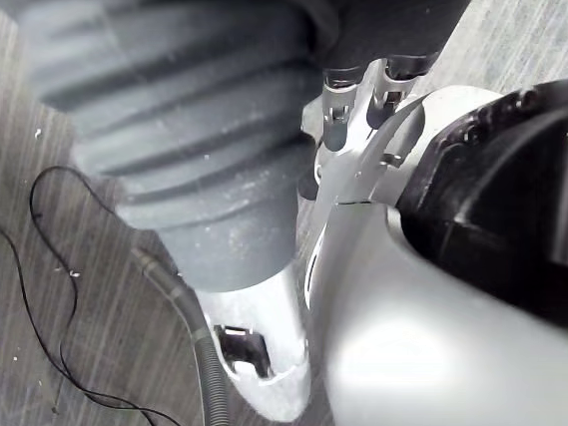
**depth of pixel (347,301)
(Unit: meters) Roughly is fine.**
It's about 0.08 meters away.

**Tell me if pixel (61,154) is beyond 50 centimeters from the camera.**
yep

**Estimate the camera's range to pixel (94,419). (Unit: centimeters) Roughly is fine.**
It's 81 centimeters away.

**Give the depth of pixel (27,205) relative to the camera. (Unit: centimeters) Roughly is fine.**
Close to 71 centimeters.

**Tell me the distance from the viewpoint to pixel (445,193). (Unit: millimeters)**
It's 65 millimeters away.

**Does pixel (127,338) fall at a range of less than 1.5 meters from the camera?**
yep

